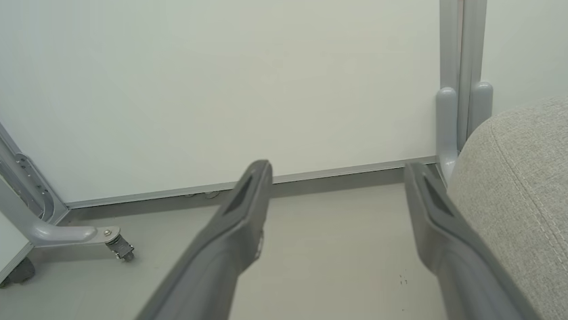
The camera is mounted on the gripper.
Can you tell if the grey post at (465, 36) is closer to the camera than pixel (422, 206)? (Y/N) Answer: N.
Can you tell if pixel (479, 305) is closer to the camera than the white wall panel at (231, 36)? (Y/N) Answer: Y.
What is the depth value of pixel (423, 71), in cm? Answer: 58.0 cm.
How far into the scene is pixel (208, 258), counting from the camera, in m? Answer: 0.076 m.
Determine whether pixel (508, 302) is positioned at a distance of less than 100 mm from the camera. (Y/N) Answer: Y.
